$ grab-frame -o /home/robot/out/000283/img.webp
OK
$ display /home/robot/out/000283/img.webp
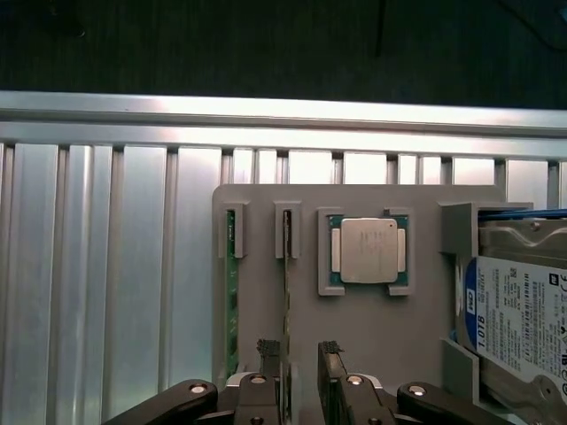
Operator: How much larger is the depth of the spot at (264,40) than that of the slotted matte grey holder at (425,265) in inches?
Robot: About 33.8 in further away.
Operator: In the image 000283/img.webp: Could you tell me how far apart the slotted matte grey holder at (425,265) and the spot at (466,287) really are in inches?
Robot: The distance is about 1.2 in.
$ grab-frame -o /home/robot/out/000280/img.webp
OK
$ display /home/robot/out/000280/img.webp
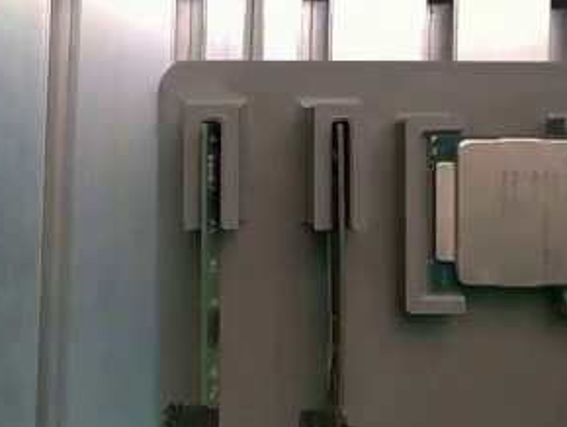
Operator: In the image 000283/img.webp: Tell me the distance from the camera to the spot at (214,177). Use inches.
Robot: Looks like 9.9 in.
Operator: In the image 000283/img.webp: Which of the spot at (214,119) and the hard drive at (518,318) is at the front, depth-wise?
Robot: It looks like the hard drive at (518,318) is nearer.
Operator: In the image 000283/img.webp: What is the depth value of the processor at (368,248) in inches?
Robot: Around 9.0 in.
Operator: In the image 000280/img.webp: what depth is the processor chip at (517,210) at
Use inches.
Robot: That's 9.0 in.
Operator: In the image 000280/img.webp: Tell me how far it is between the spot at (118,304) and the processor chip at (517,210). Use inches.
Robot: Straight line: 4.8 in.
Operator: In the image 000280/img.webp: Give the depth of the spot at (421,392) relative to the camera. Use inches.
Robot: 9.6 in, roughly.
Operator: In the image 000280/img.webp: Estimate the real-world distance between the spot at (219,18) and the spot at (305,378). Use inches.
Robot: ~4.5 in
